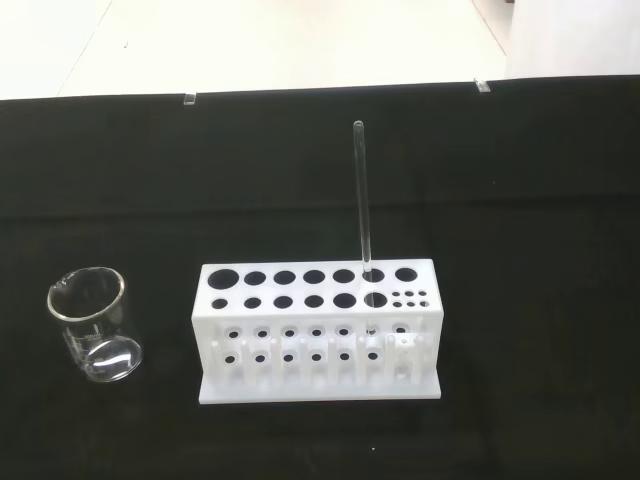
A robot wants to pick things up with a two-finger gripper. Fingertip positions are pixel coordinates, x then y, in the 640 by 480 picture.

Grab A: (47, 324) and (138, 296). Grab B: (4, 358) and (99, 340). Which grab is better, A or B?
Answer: A

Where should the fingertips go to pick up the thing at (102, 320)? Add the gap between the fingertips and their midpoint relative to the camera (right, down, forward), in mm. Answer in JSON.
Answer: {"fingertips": [[45, 332], [140, 295]], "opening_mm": 90, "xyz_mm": [-217, 69, 583]}

